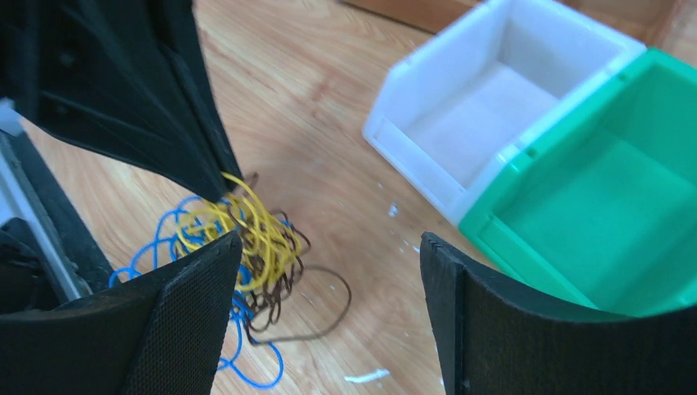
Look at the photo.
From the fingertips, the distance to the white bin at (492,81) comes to 29.1 centimetres.
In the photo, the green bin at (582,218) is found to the right of the gripper.
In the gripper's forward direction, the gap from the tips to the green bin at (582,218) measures 8.9 centimetres.
